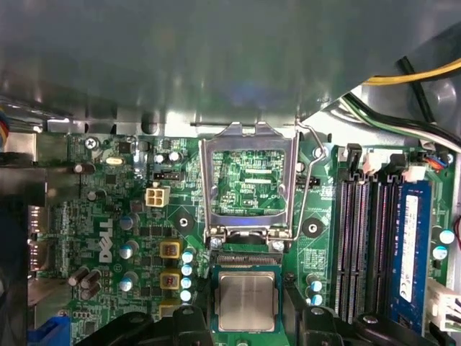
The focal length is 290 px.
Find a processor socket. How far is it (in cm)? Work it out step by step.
Position in the image: (245, 295)
Endpoints: (246, 271), (246, 331)
Size in pixels = 331 − 271 = 60 px
Actual size ≈ 3.3 cm
Distance = focal length × actual size / size in pixels = 290 × 3.3 / 60 = 15.9 cm
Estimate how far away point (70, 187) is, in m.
0.159
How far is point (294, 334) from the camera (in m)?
0.114
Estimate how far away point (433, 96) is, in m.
0.171
